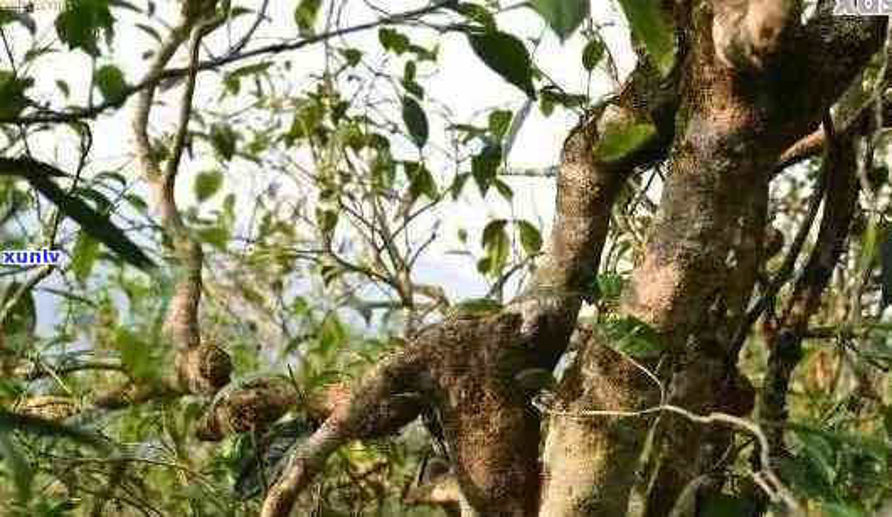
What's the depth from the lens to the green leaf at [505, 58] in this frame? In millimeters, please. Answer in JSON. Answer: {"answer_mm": 1831}
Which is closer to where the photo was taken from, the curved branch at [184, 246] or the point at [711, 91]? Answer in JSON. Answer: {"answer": "point at [711, 91]"}
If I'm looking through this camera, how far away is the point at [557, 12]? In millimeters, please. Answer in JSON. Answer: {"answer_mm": 1379}
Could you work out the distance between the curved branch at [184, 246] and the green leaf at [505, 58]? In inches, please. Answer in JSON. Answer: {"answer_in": 30}
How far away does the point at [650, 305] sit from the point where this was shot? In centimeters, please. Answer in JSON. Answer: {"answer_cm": 188}
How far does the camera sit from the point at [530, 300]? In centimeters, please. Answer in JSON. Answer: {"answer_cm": 207}
